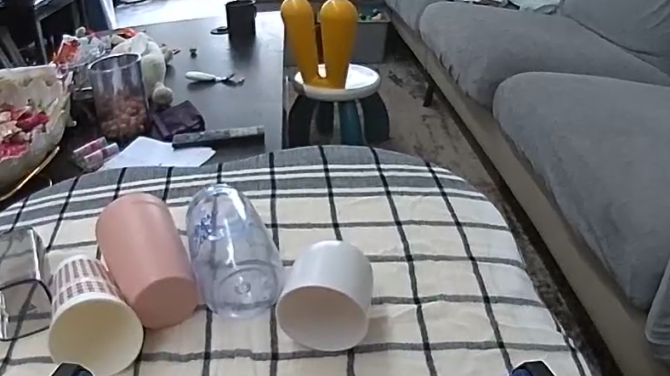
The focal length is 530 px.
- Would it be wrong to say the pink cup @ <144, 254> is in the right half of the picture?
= yes
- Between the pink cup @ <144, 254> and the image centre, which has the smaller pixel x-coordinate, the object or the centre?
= the object
